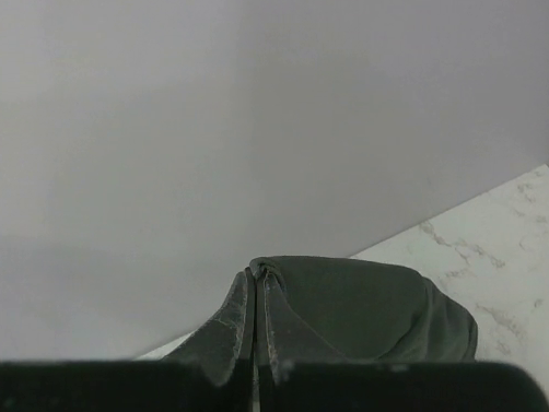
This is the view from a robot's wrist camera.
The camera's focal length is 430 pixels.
pixel (371, 46) z distance from camera ... 50.1 centimetres.
deeper of pixel (150, 22) and pixel (544, 192) ... Pixel (544, 192).
which nearer pixel (86, 103) or pixel (136, 354) ... Pixel (86, 103).
